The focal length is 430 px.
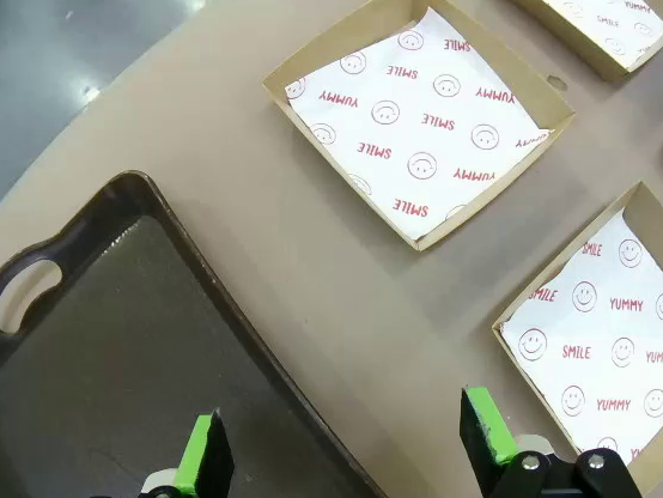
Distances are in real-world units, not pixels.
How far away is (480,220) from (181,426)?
0.221 meters

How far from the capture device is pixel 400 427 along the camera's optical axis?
22.8 cm

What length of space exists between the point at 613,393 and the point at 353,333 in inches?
6.51

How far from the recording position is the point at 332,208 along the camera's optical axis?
0.259 metres

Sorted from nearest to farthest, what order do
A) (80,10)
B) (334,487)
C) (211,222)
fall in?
(334,487), (211,222), (80,10)

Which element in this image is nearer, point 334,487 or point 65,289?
point 334,487

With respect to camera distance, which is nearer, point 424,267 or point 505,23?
point 424,267

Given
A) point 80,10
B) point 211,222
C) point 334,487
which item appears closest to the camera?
point 334,487

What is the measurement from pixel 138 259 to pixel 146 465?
5.38 inches

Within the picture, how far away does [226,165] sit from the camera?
0.903ft

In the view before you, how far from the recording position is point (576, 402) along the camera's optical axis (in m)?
0.216

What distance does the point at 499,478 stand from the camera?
8.8 centimetres

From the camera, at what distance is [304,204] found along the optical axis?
0.262 meters

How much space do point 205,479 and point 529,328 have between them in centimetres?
19.7

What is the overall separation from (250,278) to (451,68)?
0.619ft

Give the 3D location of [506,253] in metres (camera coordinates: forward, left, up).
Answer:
(0.240, -0.102, -0.002)

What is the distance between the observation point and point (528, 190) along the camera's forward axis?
24.5cm

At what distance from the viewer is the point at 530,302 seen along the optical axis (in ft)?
0.762

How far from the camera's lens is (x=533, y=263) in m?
0.237

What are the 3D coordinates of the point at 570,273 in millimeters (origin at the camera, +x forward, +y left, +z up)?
(232, -142, -13)

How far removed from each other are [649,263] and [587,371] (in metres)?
0.082

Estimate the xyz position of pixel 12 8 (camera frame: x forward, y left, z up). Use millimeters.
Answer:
(1190, 1265, 975)
